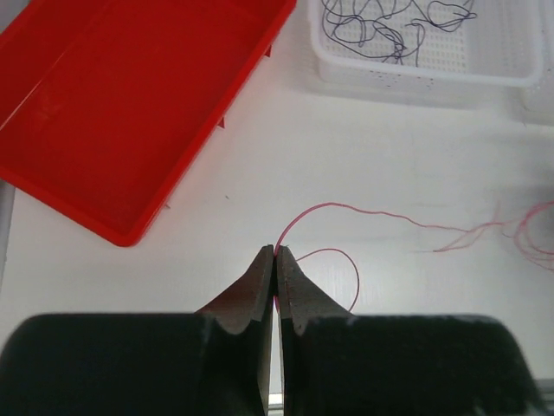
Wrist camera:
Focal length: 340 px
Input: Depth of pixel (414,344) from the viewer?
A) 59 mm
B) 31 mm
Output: B
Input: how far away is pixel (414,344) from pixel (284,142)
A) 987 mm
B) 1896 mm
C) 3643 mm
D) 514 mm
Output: D
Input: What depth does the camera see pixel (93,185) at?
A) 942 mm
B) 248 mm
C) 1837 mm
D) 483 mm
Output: D
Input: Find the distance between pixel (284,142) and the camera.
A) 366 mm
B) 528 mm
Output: B
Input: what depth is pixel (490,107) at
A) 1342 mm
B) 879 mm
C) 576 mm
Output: C
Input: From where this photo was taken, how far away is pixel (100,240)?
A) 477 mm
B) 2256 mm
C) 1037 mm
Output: A
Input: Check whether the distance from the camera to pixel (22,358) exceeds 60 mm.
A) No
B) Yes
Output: A
